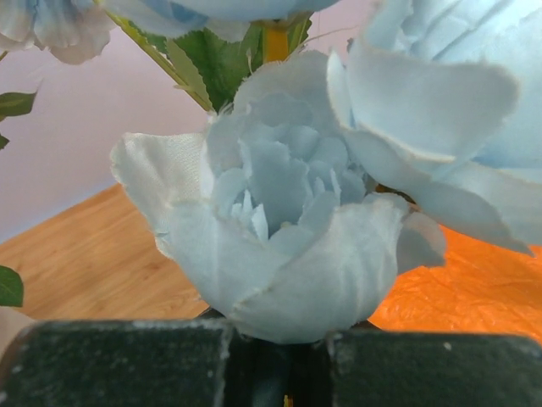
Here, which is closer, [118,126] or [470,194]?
[470,194]

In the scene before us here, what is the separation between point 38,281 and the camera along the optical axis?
60.6 cm

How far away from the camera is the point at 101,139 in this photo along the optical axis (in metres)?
0.68

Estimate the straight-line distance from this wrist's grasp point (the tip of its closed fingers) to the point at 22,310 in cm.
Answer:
59.0

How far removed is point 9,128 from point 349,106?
68.6 cm

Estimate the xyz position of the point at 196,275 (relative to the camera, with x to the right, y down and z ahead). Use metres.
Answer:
(-0.014, 0.014, 0.071)

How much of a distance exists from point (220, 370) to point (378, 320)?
459 mm

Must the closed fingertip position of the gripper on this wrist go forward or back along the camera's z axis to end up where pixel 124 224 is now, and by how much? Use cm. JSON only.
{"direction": "forward", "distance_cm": 50.4}

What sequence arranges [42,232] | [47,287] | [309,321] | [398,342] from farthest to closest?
[42,232], [47,287], [309,321], [398,342]

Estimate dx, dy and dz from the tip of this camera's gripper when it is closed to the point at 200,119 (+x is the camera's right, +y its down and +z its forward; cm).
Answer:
(-15.0, -19.2, 61.3)

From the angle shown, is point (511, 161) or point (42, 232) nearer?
point (511, 161)

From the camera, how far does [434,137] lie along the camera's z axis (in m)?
0.07

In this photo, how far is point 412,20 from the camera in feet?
0.23

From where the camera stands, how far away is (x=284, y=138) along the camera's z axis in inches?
3.26

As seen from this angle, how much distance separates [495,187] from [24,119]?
702mm

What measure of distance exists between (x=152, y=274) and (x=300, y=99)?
537 millimetres

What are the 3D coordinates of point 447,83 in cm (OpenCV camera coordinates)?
(3.4, -2.3, 6.8)

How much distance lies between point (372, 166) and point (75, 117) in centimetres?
67.7

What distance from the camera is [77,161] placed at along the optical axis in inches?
26.85

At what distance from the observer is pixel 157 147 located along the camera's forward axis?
8.3 cm

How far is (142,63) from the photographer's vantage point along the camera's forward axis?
0.64 metres

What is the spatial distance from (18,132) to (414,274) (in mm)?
650

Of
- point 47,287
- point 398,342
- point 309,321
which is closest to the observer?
point 398,342

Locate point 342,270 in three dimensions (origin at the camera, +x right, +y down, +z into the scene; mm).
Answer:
(13, 12, 65)

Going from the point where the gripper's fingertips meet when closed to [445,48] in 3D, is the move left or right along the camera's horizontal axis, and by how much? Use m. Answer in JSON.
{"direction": "right", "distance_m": 0.029}

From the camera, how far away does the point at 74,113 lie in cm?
63.3

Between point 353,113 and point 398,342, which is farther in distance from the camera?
point 353,113
